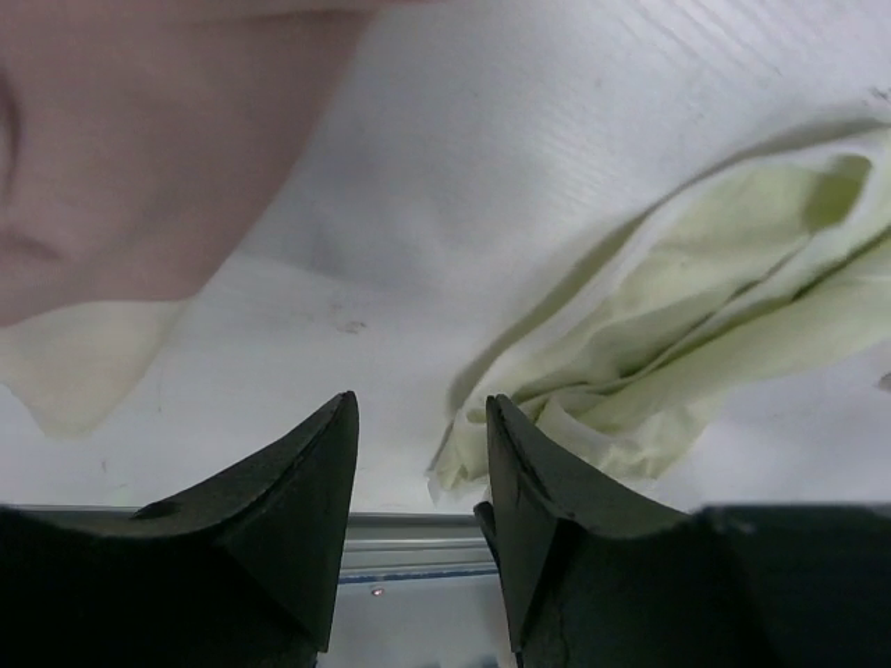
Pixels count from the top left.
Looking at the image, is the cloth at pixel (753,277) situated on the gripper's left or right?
right

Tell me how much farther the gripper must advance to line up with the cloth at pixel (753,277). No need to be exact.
around 0.09 m

